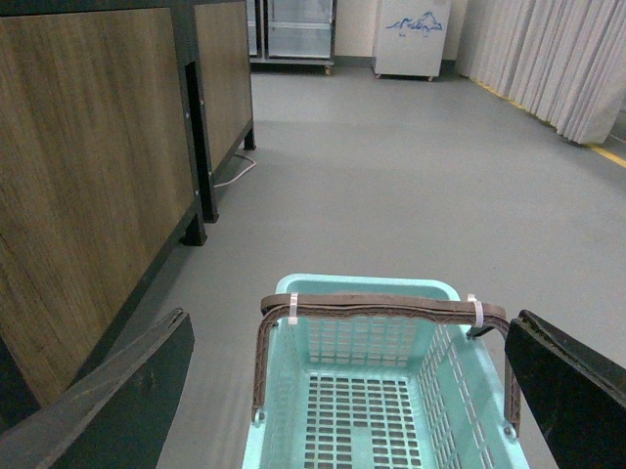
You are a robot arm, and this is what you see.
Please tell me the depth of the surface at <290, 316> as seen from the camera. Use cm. 39.8 cm
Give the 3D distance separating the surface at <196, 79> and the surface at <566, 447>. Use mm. 1076 mm
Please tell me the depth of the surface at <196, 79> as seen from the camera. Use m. 0.991 m
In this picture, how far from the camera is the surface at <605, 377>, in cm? 7.2 cm
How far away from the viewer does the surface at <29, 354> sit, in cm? 43.9 cm
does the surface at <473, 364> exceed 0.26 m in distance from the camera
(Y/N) Y
